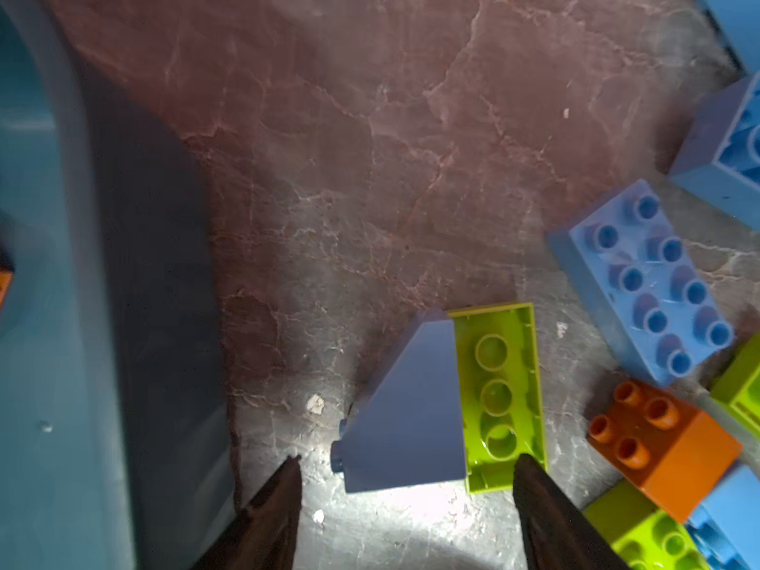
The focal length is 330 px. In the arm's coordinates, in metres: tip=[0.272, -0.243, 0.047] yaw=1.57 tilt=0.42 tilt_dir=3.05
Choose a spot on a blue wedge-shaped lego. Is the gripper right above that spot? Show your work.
Blue wedge-shaped lego: pixel (400, 444)
Where the gripper would land: (404, 462)
Offset right in the image ≈ -0.002 m
Offset up in the image ≈ 0.005 m
Image right, in the arm's axes = (cos(yaw), sin(yaw)) = (cos(1.57), sin(1.57)) = (0.001, 1.000)
Image up, in the arm's axes = (-sin(yaw), cos(yaw)) = (-1.000, 0.001)
Move = offset right · image right + offset up · image up = -0.002 · (0.001, 1.000) + 0.005 · (-1.000, 0.001) = (-0.005, -0.002) m
Target = tip + move = (0.272, -0.243) + (-0.005, -0.002) = (0.267, -0.245) m
Distance to move = √((-0.005)² + (-0.002)²) = 0.005 m
Lined up (within 0.02 m)? 0.005 < 0.02, so yes
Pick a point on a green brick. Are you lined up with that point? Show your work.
Green brick: pixel (497, 337)
Where the gripper would land: (404, 462)
Offset right in the image ≈ 0.035 m
Offset up in the image ≈ 0.033 m
Image right, in the arm's axes = (cos(yaw), sin(yaw)) = (cos(1.57), sin(1.57)) = (0.001, 1.000)
Image up, in the arm's axes = (-sin(yaw), cos(yaw)) = (-1.000, 0.001)
Move = offset right · image right + offset up · image up = 0.035 · (0.001, 1.000) + 0.033 · (-1.000, 0.001) = (-0.033, 0.035) m
Target = tip + move = (0.272, -0.243) + (-0.033, 0.035) = (0.239, -0.208) m
Distance to move = √((-0.033)² + 0.035²) = 0.048 m
Lined up (within 0.02 m)? 0.048 ≥ 0.02, so no
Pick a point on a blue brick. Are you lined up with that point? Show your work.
Blue brick: pixel (622, 257)
Where the gripper would land: (404, 462)
Offset right in the image ≈ 0.076 m
Offset up in the image ≈ 0.060 m
Image right, in the arm's axes = (cos(yaw), sin(yaw)) = (cos(1.57), sin(1.57)) = (0.001, 1.000)
Image up, in the arm's axes = (-sin(yaw), cos(yaw)) = (-1.000, 0.001)
Move = offset right · image right + offset up · image up = 0.076 · (0.001, 1.000) + 0.060 · (-1.000, 0.001) = (-0.060, 0.076) m
Target = tip + move = (0.272, -0.243) + (-0.060, 0.076) = (0.212, -0.167) m
Distance to move = √((-0.060)² + 0.076²) = 0.097 m
Lined up (within 0.02 m)? 0.097 ≥ 0.02, so no
